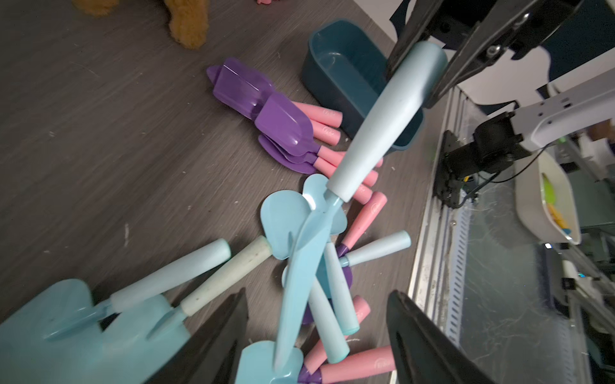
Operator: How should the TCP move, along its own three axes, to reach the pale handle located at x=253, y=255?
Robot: left: 66 mm / down: 84 mm / forward: 116 mm
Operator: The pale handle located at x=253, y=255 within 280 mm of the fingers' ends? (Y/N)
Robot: Y
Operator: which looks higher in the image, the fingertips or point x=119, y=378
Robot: the fingertips
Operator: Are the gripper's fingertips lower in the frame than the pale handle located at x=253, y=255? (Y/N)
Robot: Y
